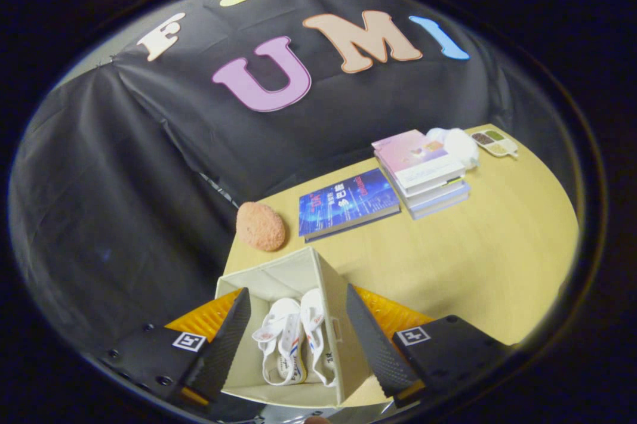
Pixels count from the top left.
The span of the orange fuzzy ball from edge to edge is fifteen centimetres.
Relative to the camera, the blue book sits at a depth of forty-nine centimetres.
